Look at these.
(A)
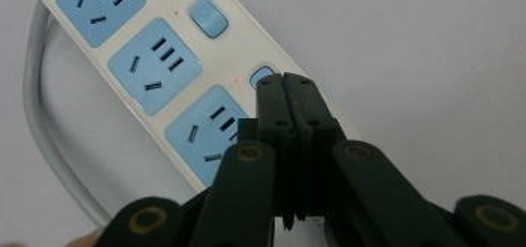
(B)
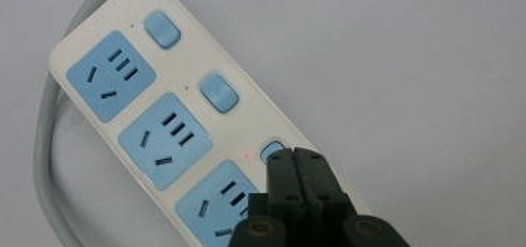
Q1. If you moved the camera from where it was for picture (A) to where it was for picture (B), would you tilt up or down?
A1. up

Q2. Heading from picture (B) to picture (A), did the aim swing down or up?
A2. down

